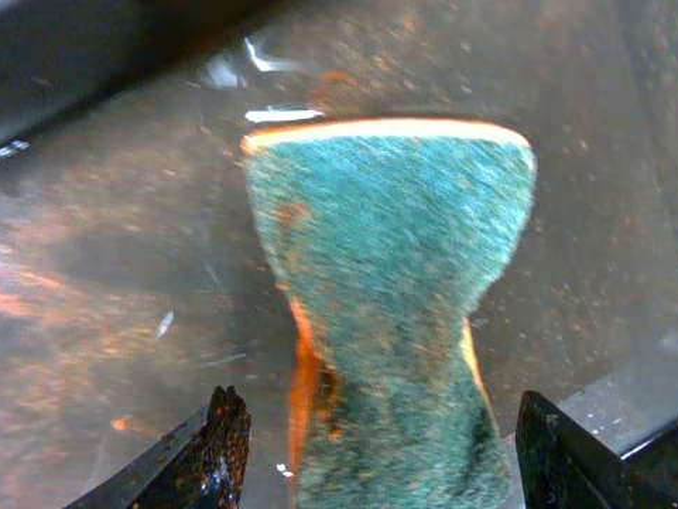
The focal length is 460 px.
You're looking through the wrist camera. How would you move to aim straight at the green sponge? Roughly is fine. right by 0.00 m, up by 0.03 m
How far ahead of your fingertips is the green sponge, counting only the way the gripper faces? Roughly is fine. about 0.02 m
